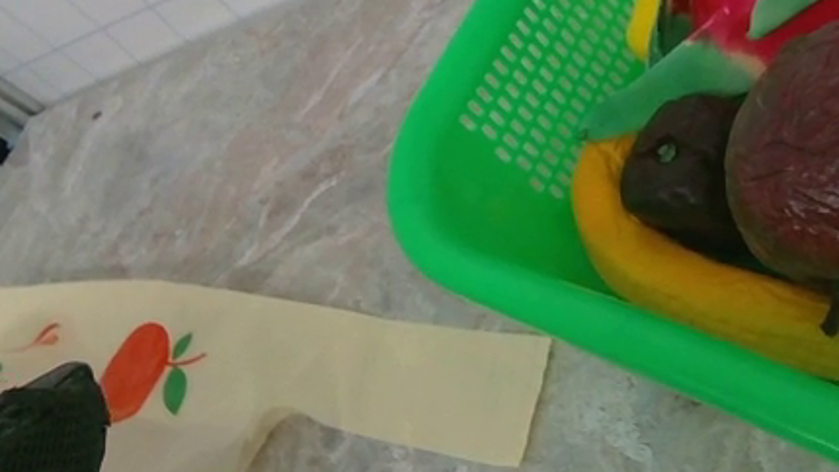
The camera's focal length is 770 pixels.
Input: Is the yellow banana @ column 707, row 279 located right or left of the gripper in the camera view?
Output: right
Input: Moving forward 6 cm, would the gripper's fingertips stop short of the yellow banana @ column 707, row 279?
Output: yes
